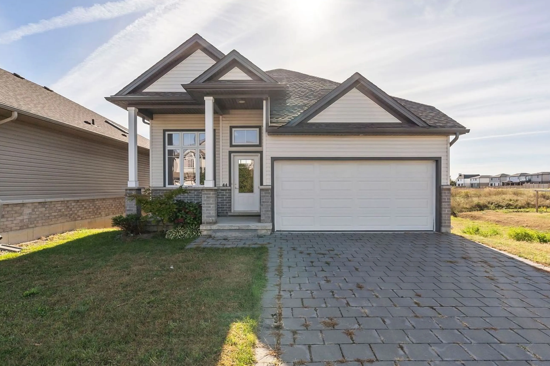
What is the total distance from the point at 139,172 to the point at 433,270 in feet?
47.0

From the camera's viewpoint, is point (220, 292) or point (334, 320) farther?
point (220, 292)

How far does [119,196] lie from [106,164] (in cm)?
175

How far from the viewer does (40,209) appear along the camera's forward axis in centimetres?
898

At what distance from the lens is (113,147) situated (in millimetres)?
12971

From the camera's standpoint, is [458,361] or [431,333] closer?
[458,361]

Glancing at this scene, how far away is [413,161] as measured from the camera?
8821 mm

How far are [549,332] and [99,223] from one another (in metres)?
13.7

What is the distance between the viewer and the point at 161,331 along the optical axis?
9.73 ft

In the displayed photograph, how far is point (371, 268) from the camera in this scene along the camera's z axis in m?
5.21

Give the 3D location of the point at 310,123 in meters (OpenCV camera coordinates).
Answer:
(1.13, -1.91, 8.80)

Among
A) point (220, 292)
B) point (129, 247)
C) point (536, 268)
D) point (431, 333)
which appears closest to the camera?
point (431, 333)

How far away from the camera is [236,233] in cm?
840

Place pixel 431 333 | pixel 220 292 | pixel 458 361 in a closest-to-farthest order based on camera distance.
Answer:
pixel 458 361 < pixel 431 333 < pixel 220 292

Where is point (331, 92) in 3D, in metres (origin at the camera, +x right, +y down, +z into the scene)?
(1.80, -2.89, 8.82)

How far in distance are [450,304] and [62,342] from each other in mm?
4588

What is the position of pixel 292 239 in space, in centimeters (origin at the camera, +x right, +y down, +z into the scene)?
(49, 161, 775)

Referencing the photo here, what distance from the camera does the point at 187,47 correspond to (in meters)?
9.73

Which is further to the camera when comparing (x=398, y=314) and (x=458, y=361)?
(x=398, y=314)

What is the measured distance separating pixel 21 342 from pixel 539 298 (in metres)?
6.41

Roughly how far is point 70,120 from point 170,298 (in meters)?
9.38

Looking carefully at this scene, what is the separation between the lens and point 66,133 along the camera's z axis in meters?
10.2

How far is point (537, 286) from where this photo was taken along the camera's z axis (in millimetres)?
4308
